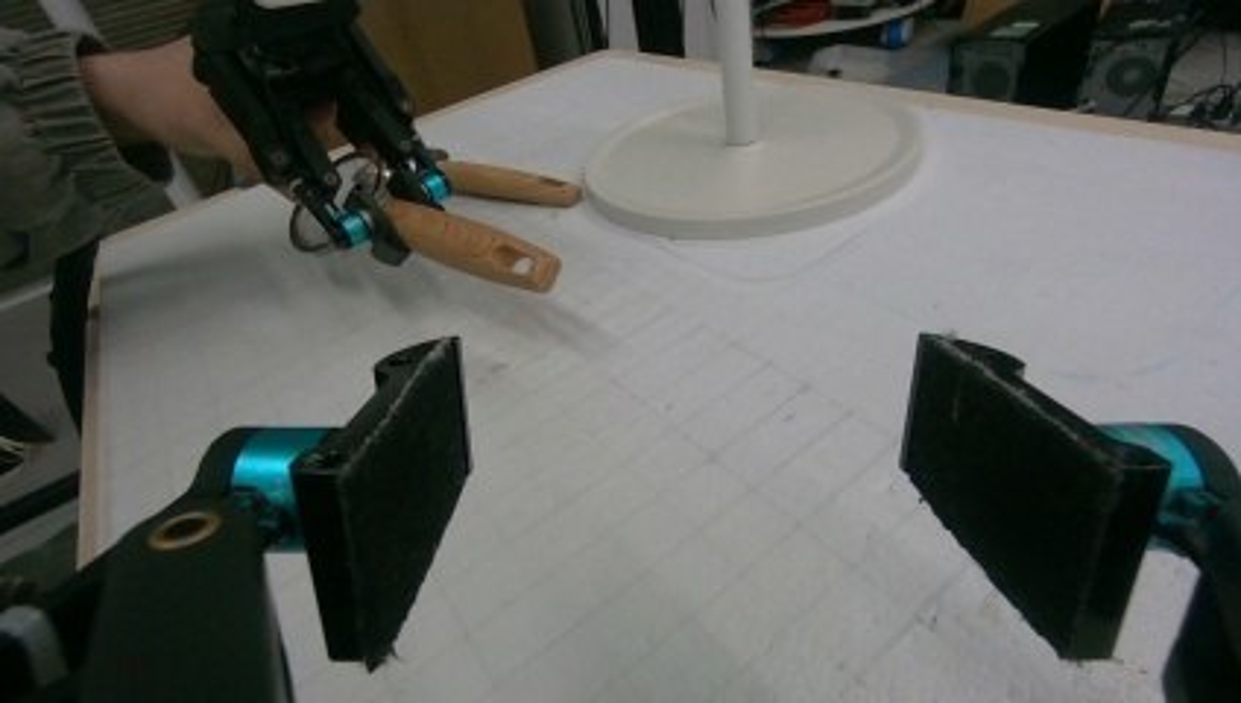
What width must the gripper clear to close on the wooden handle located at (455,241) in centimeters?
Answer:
2.1 cm.
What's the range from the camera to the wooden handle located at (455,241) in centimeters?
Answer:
27.6 cm.
